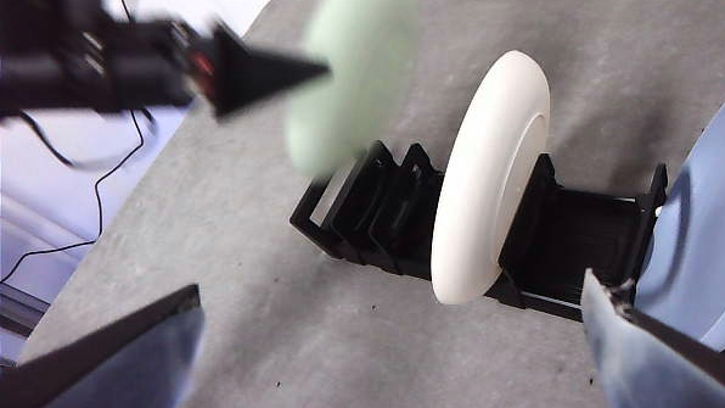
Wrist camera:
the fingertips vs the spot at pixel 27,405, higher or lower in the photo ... higher
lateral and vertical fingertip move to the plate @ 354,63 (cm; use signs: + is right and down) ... -3.2, -1.6
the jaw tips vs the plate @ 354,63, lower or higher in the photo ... lower
